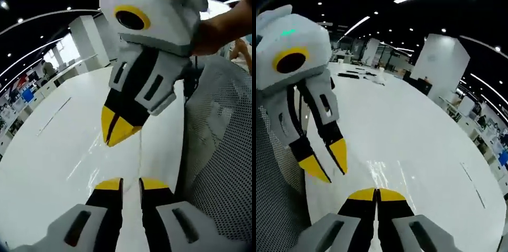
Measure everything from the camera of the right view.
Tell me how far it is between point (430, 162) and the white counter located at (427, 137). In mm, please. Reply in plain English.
The actual distance between point (430, 162) and the white counter located at (427, 137) is close to 148 mm.
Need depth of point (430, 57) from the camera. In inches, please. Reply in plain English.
Looking through the camera, point (430, 57) is about 89.7 in away.
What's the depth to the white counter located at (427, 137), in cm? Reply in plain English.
The white counter located at (427, 137) is at a depth of 45.8 cm.
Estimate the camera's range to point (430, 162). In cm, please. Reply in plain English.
Looking through the camera, point (430, 162) is about 33.3 cm away.
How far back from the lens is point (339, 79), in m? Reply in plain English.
Looking through the camera, point (339, 79) is about 0.630 m away.
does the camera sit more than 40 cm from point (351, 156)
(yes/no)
No
